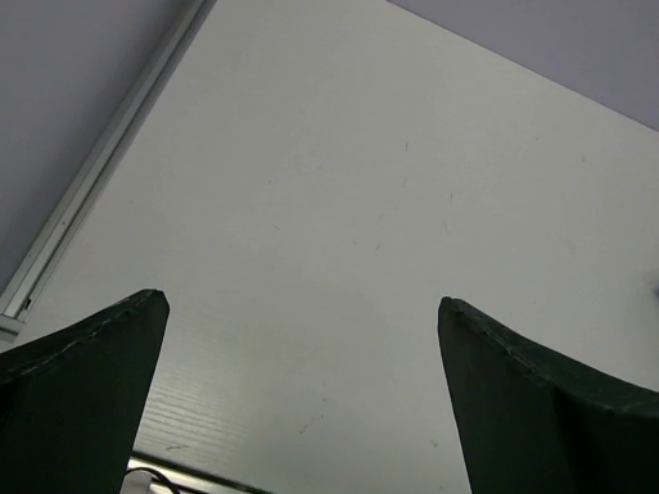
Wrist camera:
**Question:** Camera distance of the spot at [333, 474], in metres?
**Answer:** About 0.448 m.

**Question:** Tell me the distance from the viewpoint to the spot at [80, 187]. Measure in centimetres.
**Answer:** About 49.6 cm.

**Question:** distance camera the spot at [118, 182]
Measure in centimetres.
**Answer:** About 50.0 cm.

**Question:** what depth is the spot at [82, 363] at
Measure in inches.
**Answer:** About 3.9 in.

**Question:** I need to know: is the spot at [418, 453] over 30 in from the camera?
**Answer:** No.

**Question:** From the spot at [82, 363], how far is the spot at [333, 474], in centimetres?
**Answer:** About 39.6 cm.

